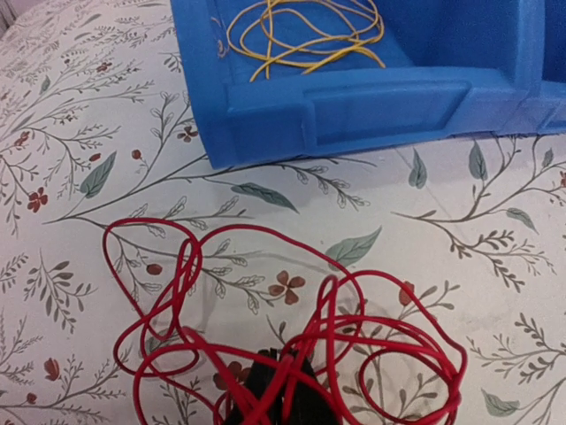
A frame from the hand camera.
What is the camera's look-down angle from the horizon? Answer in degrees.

65

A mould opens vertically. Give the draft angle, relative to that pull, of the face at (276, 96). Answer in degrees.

79

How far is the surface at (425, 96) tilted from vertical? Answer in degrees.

3

